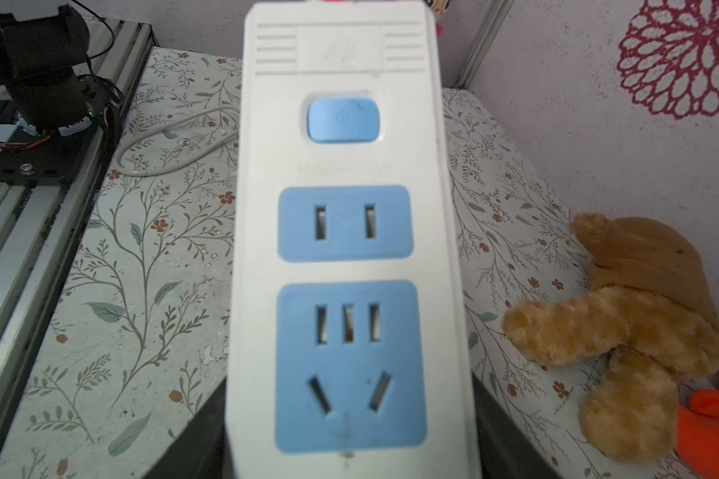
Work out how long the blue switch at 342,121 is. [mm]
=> 20 mm
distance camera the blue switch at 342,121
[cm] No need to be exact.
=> 9 cm
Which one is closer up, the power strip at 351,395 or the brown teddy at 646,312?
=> the power strip
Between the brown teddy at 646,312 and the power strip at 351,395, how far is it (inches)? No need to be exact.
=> 15 in
